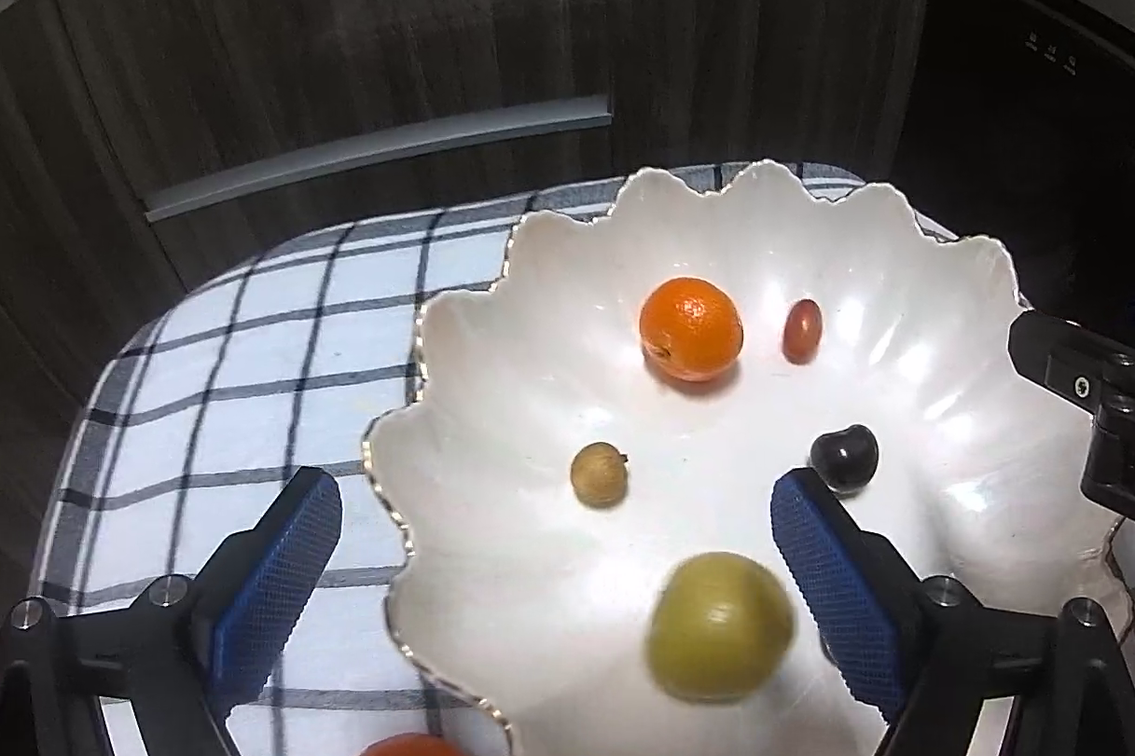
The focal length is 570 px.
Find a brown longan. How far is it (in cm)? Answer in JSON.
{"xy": [598, 473], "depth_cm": 21.0}
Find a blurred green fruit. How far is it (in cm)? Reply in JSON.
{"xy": [719, 625], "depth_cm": 14.0}
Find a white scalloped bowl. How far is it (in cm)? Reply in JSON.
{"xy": [759, 190], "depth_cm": 26.9}
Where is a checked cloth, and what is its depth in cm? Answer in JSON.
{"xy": [237, 351], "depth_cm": 29.7}
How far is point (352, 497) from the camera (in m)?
0.233
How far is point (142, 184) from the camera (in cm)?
55.4
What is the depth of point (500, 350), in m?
0.236
